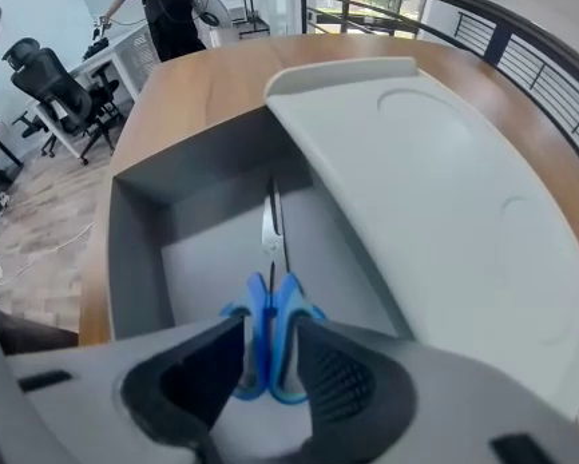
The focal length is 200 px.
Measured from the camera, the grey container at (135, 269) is 11.3 centimetres away.
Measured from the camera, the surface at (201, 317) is 13.2 centimetres away.
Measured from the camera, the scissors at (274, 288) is 13.8 centimetres away.
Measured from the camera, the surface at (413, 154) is 9.3 centimetres away.
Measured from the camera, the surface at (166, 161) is 12.6 centimetres away.
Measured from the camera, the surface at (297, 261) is 14.8 centimetres away.
